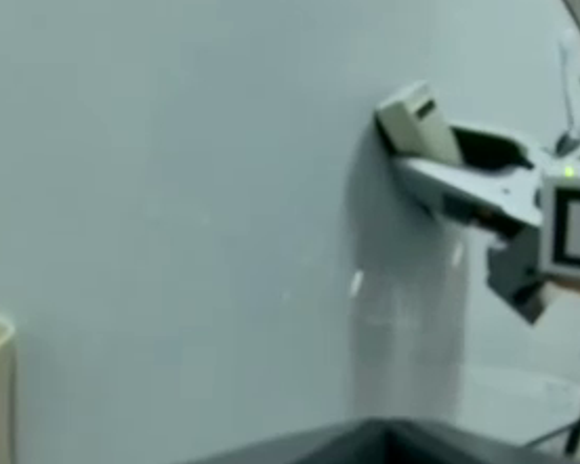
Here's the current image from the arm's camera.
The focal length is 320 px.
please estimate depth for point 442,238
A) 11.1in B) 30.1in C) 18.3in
A
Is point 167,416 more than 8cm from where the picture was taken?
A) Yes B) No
A
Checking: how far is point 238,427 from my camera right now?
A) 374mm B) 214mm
B
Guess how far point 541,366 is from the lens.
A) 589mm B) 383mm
B
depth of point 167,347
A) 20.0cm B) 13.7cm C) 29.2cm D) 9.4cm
A
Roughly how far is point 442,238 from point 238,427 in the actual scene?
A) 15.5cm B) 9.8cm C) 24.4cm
C
